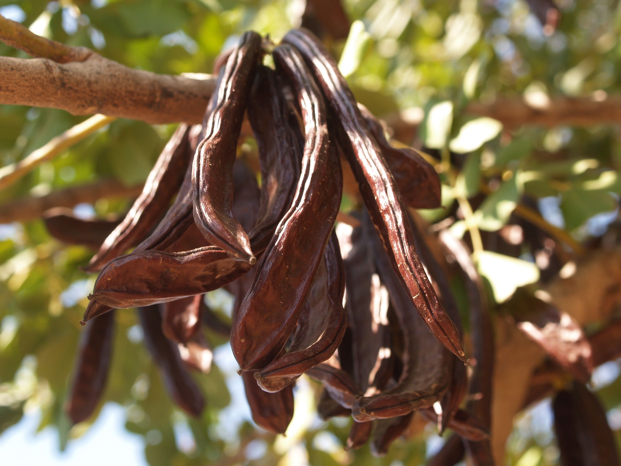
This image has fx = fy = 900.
- the carob pod at <377, 188> real-world length: 15 cm
- the green leaf at <505, 273> grasp width: 3 cm
- the carob pod at <377, 188> distance to camera: 36 cm
- the green leaf at <505, 273> depth (from camera): 51 cm
